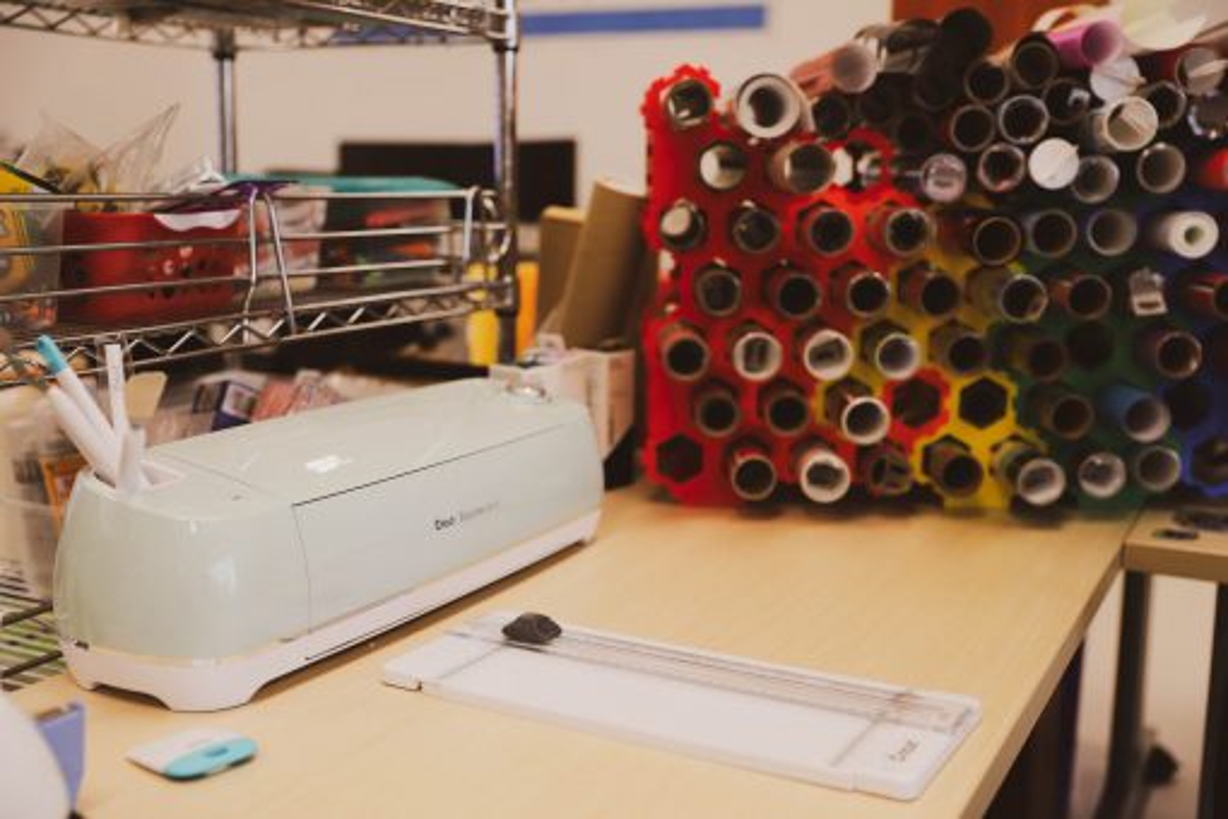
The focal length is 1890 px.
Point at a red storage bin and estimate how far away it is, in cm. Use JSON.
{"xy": [150, 266], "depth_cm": 169.6}
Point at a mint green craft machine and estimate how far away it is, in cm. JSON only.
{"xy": [316, 535], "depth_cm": 155.9}
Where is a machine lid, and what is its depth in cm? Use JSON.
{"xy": [369, 437], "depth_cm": 169.4}
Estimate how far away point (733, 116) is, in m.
1.973
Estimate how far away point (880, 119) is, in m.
2.028
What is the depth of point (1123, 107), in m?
1.926
